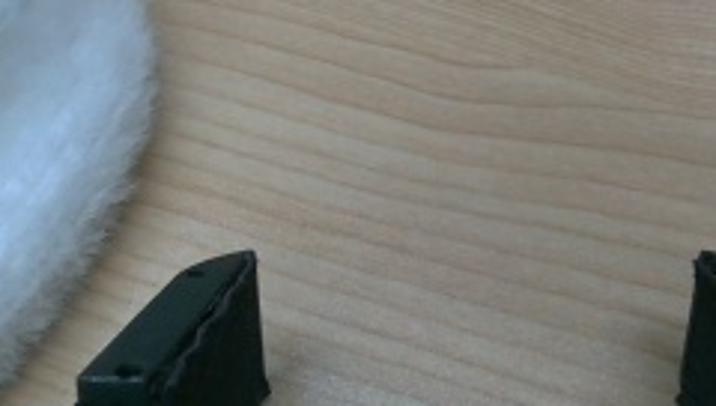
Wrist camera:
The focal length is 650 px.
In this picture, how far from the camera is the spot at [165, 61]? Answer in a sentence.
From the viewpoint of this photo, the spot at [165, 61] is 15.9 centimeters away.
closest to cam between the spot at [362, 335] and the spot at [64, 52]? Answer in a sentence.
Between the spot at [362, 335] and the spot at [64, 52], the one more in the foreground is the spot at [362, 335].
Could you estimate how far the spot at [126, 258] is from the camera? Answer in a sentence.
From the viewpoint of this photo, the spot at [126, 258] is 13.4 centimeters away.
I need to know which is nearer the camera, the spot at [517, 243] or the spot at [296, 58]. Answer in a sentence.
Of the spot at [296, 58] and the spot at [517, 243], the one nearer the lens is the spot at [517, 243].
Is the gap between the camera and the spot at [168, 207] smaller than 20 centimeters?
Yes.
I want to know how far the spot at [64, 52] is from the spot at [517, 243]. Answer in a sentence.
Measured in 3D, the distance from the spot at [64, 52] to the spot at [517, 243] is 10.8 centimeters.
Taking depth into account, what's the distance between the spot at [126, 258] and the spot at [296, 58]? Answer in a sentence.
Measured in 3D, the distance from the spot at [126, 258] to the spot at [296, 58] is 5.8 centimeters.
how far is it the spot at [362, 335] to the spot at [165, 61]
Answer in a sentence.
The estimated distance from the spot at [165, 61] to the spot at [362, 335] is 8.3 centimeters.
